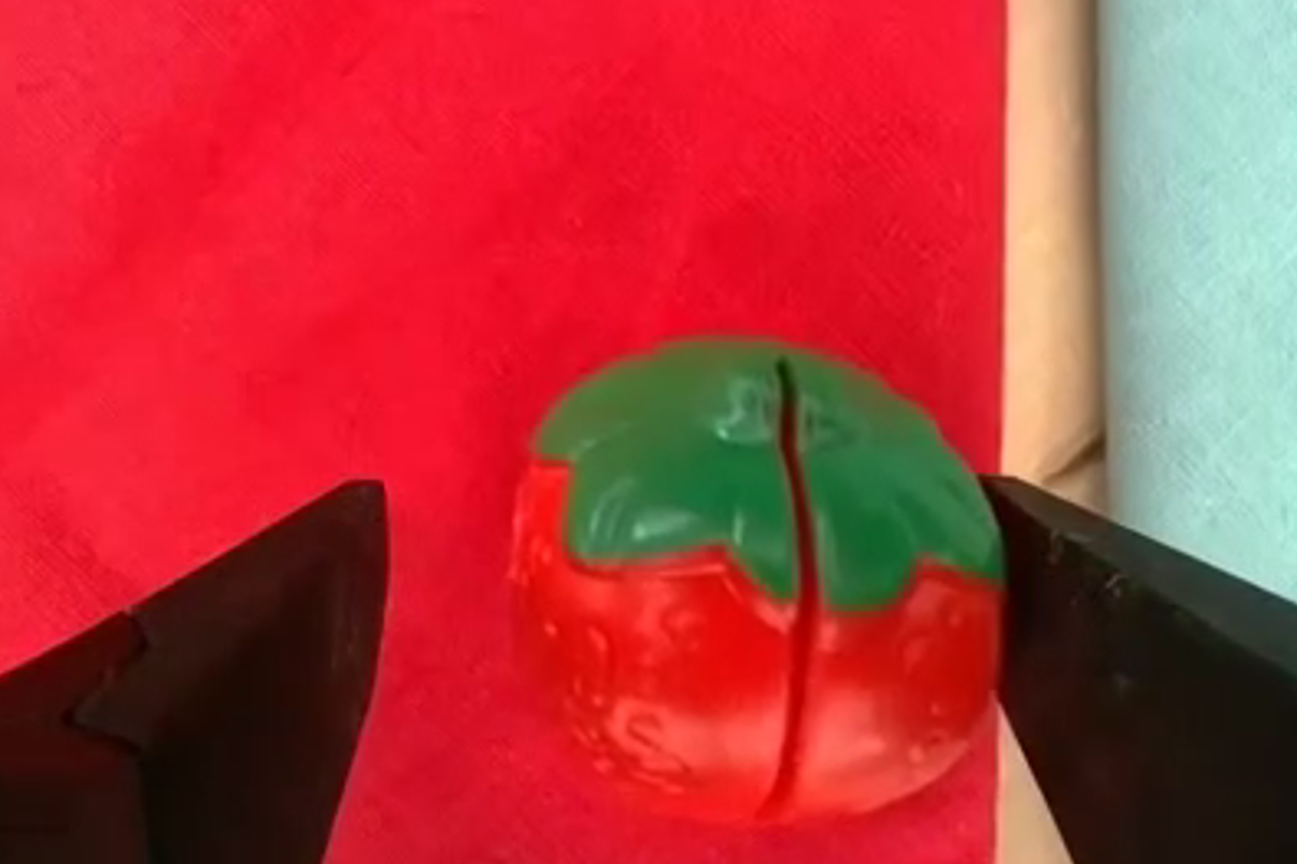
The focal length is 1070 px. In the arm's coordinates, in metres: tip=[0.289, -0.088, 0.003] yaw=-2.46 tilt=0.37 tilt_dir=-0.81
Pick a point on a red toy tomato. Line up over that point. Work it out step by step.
Red toy tomato: at (756, 543)
Going straight down, the gripper lands at: (650, 526)
Error right in the image ~ 0.007 m
Error up in the image ~ 0.002 m
Image right, in the arm's axes = (cos(yaw), sin(yaw)) = (cos(-2.46), sin(-2.46)) = (-0.777, -0.630)
Image up, in the arm's axes = (-sin(yaw), cos(yaw)) = (0.630, -0.777)
Move = error right * image right + error up * image up = 0.007 * (-0.777, -0.630) + 0.002 * (0.630, -0.777) = (-0.004, -0.006) m
New position = tip + move = (0.289, -0.088) + (-0.004, -0.006) = (0.285, -0.094) m
Distance to move = sqrt((-0.004)**2 + (-0.006)**2) = 0.007 m
Lined up before moving (within 0.02 m)? 0.007 < 0.02, so yes
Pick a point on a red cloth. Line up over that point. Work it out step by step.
Red cloth: at (152, 103)
Going straight down, the gripper lands at: (650, 526)
Error right in the image ~ -0.056 m
Error up in the image ~ 0.045 m
Image right, in the arm's axes = (cos(yaw), sin(yaw)) = (cos(-2.46), sin(-2.46)) = (-0.777, -0.630)
Image up, in the arm's axes = (-sin(yaw), cos(yaw)) = (0.630, -0.777)
Move = error right * image right + error up * image up = -0.056 * (-0.777, -0.630) + 0.045 * (0.630, -0.777) = (0.072, 0.000) m
New position = tip + move = (0.289, -0.088) + (0.072, 0.000) = (0.361, -0.088) m
Distance to move = sqrt(0.072**2 + 0.000**2) = 0.072 m
Lined up before moving (within 0.02 m)? 0.072 >= 0.02, so no
